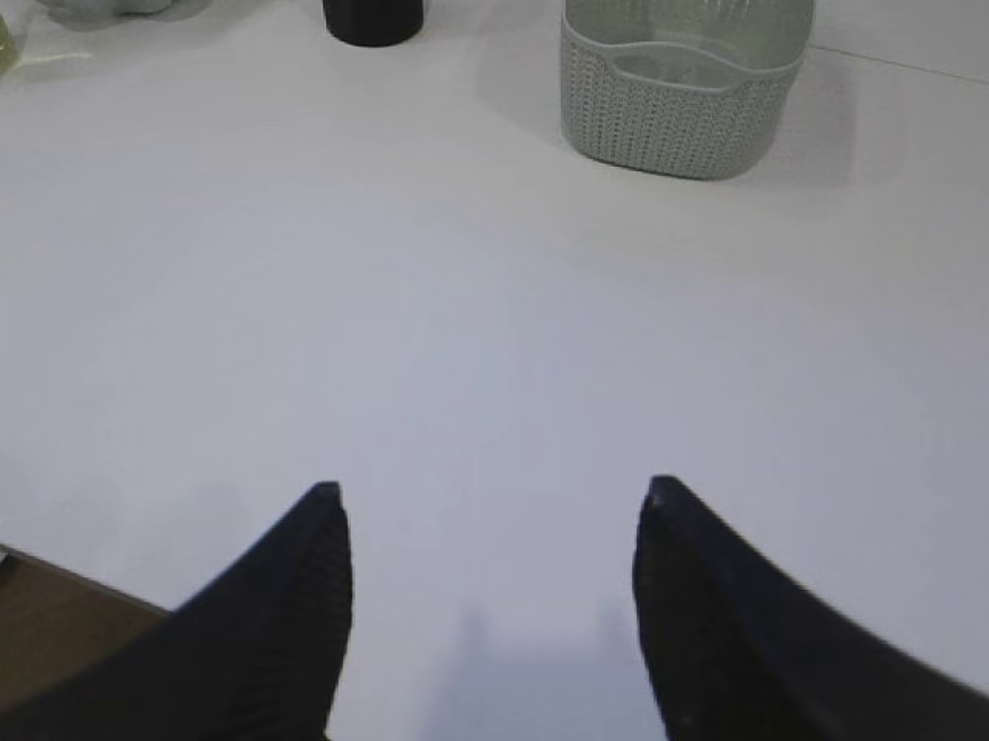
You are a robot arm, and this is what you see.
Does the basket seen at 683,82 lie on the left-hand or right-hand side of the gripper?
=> Right
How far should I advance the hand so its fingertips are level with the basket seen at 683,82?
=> Approximately 14.7 inches
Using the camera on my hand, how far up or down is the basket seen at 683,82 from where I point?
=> 1.0 inches up
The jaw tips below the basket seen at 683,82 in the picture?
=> Yes
